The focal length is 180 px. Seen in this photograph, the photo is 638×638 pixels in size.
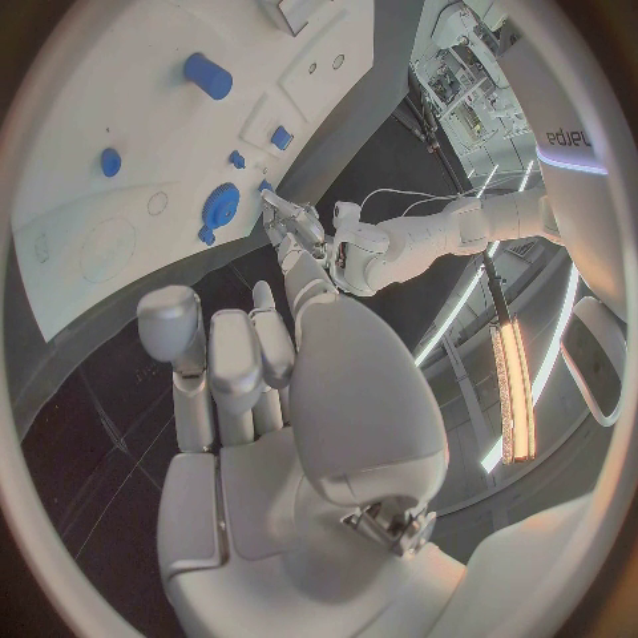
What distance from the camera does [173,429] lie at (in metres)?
0.508

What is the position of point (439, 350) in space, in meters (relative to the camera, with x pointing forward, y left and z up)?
(2.408, -1.999, -0.400)

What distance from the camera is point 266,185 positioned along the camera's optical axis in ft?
0.903

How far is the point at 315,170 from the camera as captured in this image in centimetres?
43.5

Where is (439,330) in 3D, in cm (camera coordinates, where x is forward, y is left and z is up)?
(200.5, -165.5, -12.2)

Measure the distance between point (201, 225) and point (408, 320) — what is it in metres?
1.268

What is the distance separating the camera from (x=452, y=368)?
221.8 cm

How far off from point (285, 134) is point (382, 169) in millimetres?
751

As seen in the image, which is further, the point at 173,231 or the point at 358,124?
the point at 358,124

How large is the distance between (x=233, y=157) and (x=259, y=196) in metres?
0.138

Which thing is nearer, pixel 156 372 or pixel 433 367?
pixel 156 372

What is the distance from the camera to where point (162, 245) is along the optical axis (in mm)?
170

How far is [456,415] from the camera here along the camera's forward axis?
6.685ft

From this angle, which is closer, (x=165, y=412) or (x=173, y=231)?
(x=173, y=231)

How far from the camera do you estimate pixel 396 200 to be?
30.45 inches

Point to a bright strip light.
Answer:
(511, 386)

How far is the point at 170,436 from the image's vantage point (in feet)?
1.624

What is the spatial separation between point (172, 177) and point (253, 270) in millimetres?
849
